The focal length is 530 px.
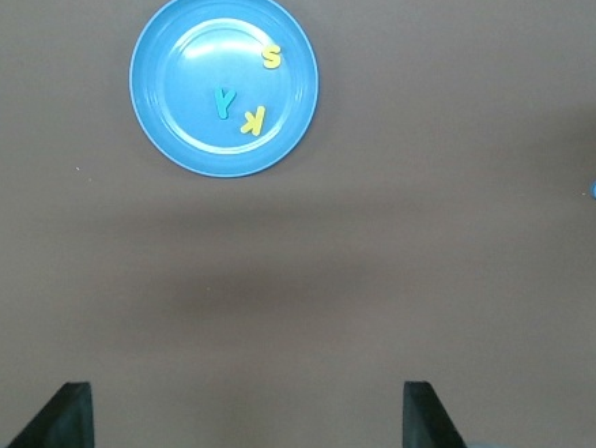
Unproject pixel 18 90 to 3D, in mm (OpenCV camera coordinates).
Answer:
(-305, -145, 555)

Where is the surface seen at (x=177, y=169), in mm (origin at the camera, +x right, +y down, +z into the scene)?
(-136, -62, 589)

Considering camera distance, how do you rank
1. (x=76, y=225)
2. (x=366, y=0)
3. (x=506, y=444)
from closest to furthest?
(x=366, y=0) < (x=76, y=225) < (x=506, y=444)

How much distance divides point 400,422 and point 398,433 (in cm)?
1.6

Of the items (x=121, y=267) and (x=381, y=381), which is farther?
(x=381, y=381)

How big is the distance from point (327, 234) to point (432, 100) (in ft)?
0.63

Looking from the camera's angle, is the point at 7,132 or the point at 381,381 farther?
the point at 381,381

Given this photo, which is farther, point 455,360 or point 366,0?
point 455,360

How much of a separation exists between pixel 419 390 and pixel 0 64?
57.6 cm

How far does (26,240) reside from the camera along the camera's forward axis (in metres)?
0.60

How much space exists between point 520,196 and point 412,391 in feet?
1.75

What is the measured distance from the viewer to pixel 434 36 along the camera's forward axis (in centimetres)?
56.9

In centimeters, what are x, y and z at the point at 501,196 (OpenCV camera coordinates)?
(23.8, -3.3, 62.2)

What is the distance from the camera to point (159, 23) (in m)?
0.53

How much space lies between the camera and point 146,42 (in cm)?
53.4

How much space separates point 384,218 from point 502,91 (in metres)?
0.19

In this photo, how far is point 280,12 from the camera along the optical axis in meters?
0.53

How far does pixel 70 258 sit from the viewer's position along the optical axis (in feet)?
1.99

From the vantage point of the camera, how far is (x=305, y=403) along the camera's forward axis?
0.68 meters

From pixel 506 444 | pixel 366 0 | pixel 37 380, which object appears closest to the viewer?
pixel 366 0

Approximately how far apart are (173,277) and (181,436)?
0.21 meters

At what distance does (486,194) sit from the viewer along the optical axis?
0.62 metres

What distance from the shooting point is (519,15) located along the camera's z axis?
0.57 meters
